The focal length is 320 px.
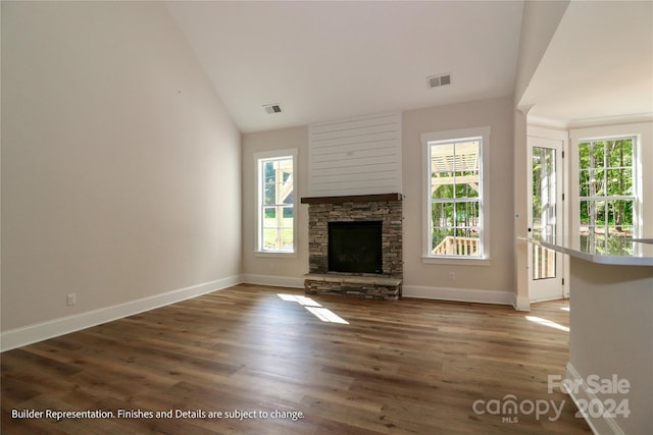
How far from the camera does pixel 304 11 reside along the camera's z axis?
155 inches

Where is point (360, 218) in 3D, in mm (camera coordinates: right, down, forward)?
(563, 17, 5195)

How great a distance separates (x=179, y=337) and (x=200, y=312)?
0.93 metres

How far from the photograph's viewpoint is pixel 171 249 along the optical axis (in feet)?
15.1

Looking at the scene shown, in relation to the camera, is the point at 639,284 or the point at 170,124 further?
the point at 170,124

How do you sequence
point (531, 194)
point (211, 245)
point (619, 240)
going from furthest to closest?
1. point (211, 245)
2. point (531, 194)
3. point (619, 240)

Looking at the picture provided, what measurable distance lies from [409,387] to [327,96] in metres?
4.23

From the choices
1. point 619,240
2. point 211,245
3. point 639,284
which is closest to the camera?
point 639,284

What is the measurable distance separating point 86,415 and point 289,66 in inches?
177

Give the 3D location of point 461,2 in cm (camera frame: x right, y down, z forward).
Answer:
(150, -239, 351)

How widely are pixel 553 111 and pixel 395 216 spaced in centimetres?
249

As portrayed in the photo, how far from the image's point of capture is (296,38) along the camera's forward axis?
4.25 meters

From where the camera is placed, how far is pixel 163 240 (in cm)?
449

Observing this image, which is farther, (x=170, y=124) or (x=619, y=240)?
(x=170, y=124)

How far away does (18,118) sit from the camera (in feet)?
9.82

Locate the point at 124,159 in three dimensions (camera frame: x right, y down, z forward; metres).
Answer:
(-2.53, -0.73, 3.96)

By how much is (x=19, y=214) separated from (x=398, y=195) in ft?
14.4

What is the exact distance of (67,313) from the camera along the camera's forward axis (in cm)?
339

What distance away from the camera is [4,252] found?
288 cm

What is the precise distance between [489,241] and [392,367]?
2.83 m

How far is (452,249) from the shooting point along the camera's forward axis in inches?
188

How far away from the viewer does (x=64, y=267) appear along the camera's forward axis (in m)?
3.35

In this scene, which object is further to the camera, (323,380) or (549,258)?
(549,258)
